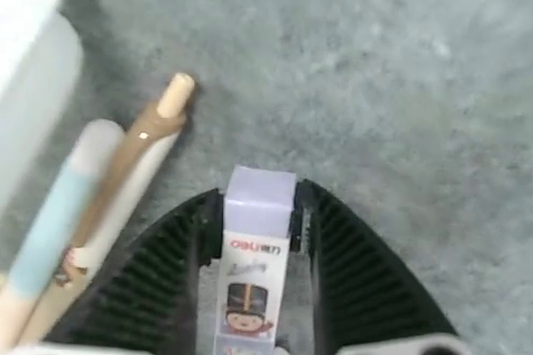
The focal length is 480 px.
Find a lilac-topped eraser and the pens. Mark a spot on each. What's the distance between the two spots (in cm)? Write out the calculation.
Lilac-topped eraser: pixel (254, 262), depth ≈ 12.5 cm
Pens: pixel (91, 211), depth ≈ 13.4 cm
Offset in the image plane ≈ 4.7 cm
Depth offset = 13.4 − 12.5 = 0.9 cm
Distance = √(offset in the image plane² + depth offset²) = √(4.7² + 0.9²) = 4.8 cm
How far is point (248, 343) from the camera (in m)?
0.134
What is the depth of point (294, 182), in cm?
13.0
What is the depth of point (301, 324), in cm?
15.8
